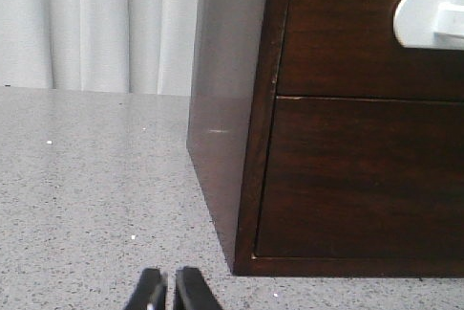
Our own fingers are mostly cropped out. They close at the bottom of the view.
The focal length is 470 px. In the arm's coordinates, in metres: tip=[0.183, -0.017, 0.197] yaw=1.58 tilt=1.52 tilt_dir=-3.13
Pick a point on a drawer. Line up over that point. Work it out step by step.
Drawer: pixel (362, 24)
Where the gripper would land: below the picture
Offset right in the picture ≈ 0.097 m
Offset up in the picture ≈ 0.157 m
Picture right, in the arm's axes = (cos(yaw), sin(yaw)) = (cos(1.58), sin(1.58)) = (-0.009, 1.000)
Picture up, in the arm's axes = (-sin(yaw), cos(yaw)) = (-1.000, -0.009)
Move = offset right × picture right + offset up × picture up = 0.097 × (-0.009, 1.000) + 0.157 × (-1.000, -0.009) = (-0.158, 0.096) m
New position = tip + move = (0.183, -0.017) + (-0.158, 0.096) = (0.025, 0.079) m
Distance to move = √((-0.158)² + 0.096²) = 0.185 m
Lined up to begin with (within 0.02 m)? 0.185 ≥ 0.02, so no
